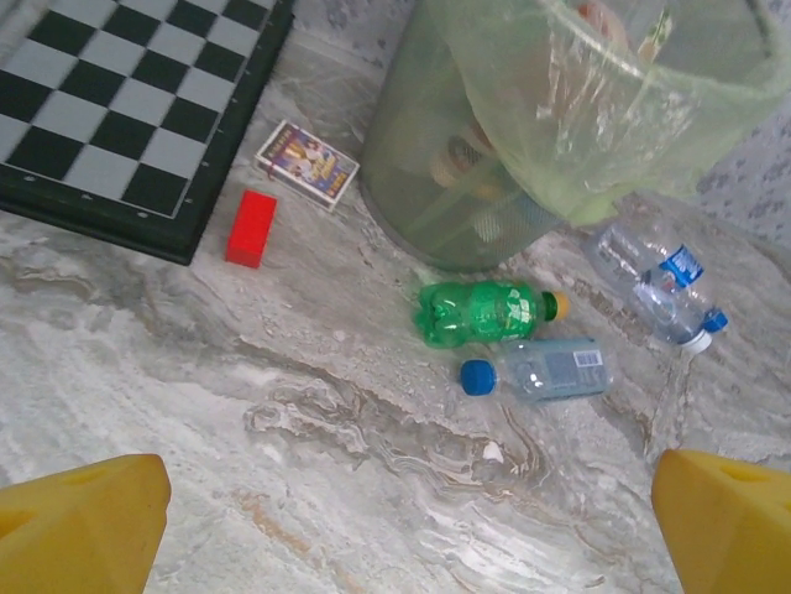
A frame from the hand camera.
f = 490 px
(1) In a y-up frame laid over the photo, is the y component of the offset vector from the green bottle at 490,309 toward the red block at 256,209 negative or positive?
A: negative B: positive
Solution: B
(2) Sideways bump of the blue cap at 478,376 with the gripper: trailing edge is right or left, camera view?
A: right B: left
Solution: B
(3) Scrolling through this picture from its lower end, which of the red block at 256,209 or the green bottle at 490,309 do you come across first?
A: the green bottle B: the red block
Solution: A
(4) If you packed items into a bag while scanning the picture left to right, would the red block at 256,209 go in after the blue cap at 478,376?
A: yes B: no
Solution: B
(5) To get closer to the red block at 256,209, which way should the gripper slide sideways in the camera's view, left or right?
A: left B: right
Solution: A
